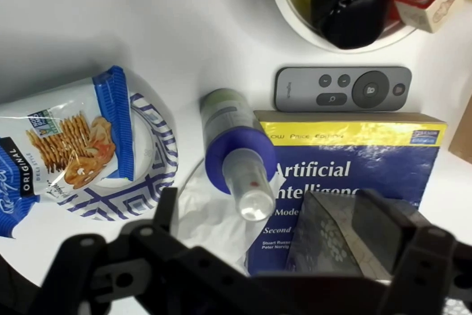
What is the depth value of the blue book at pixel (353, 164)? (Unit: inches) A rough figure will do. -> That's 13 inches.
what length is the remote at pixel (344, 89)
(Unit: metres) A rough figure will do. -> Roughly 0.14 metres.
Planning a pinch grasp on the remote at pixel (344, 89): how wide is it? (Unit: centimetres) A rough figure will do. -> Something like 5 centimetres.
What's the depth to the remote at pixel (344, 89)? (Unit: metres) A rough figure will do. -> 0.34 metres or so.
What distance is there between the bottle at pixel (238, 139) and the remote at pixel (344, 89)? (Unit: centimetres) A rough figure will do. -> Somewhere around 18 centimetres.
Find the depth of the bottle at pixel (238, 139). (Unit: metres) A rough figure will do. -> The camera is 0.22 metres from the bottle at pixel (238, 139).
